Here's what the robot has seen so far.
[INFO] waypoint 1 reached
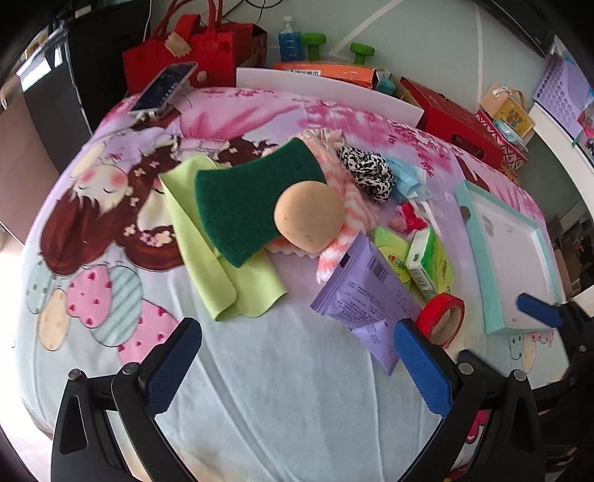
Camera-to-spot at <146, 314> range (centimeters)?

It's 15.3 centimeters away.

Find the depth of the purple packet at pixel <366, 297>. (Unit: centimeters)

About 13.7 centimeters.

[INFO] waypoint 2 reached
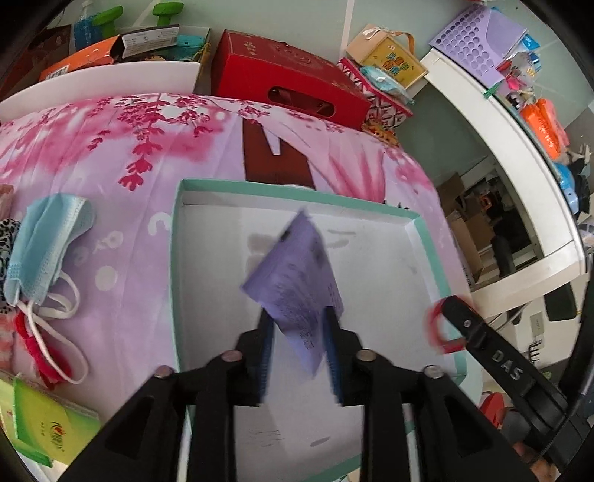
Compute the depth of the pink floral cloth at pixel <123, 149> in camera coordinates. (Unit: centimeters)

Looks like 15.8 centimeters.

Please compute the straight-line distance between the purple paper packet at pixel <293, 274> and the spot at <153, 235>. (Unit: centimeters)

Roughly 11.7 centimeters.

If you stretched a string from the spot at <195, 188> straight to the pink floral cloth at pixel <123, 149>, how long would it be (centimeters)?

They're about 10.7 centimeters apart.

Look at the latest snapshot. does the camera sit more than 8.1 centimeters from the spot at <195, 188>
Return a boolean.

True

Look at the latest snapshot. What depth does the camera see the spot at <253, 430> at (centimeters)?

Somewhere near 12.2 centimeters.

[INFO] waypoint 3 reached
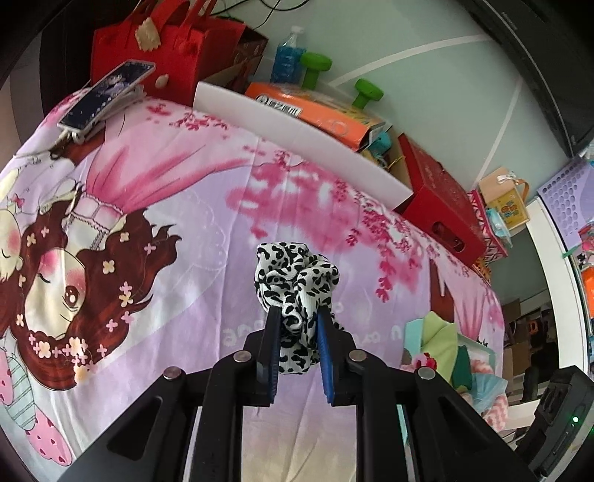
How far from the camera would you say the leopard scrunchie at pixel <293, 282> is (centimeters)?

Its depth is about 12.5 centimeters.

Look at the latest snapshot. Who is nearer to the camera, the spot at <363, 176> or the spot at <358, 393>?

The closer one is the spot at <358, 393>.

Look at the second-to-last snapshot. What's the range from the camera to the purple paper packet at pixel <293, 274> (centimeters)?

About 11.2 centimeters.

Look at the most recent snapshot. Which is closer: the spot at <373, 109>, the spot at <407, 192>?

The spot at <407, 192>, it seems.

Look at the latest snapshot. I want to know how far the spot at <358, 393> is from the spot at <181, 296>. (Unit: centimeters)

Close to 15.7 centimeters.

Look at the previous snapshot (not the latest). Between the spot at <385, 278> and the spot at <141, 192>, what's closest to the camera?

Looks like the spot at <141, 192>.

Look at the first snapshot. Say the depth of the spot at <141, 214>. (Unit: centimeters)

The camera is 19.2 centimeters from the spot at <141, 214>.

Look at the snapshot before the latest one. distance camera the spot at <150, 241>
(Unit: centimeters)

The camera is 14.7 centimeters from the spot at <150, 241>.

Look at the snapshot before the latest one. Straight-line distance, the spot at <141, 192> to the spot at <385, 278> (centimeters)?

It comes to 25.7 centimeters.

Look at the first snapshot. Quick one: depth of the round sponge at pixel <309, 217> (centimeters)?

15.5 centimeters.

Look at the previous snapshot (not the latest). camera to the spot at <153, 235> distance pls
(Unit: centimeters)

It's about 15.0 centimeters away.

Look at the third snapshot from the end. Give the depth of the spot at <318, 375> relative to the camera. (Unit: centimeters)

Somewhere near 15.3 centimeters.

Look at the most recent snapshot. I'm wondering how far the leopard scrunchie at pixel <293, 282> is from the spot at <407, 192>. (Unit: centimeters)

roughly 33.3 centimeters

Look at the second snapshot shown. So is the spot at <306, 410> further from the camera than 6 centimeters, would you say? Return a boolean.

True

